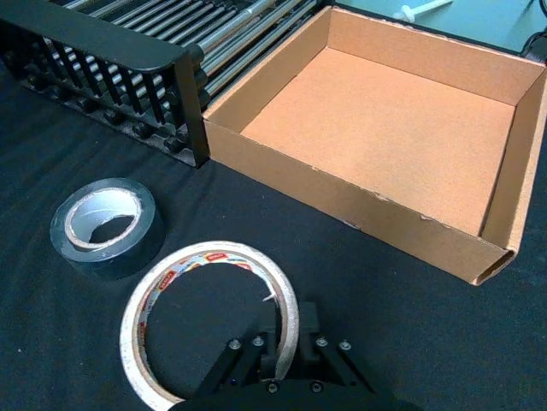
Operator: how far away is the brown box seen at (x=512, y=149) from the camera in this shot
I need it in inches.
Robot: Approximately 9.6in.
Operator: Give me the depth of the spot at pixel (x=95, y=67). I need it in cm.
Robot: It's about 31.0cm away.
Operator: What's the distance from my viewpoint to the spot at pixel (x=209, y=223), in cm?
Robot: 22.1cm or so.
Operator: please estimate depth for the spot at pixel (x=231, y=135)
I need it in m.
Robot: The camera is 0.220m from the spot at pixel (x=231, y=135).
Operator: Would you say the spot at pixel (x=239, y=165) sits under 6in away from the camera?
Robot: no
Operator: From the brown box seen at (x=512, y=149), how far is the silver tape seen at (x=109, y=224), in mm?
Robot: Straight line: 287mm.
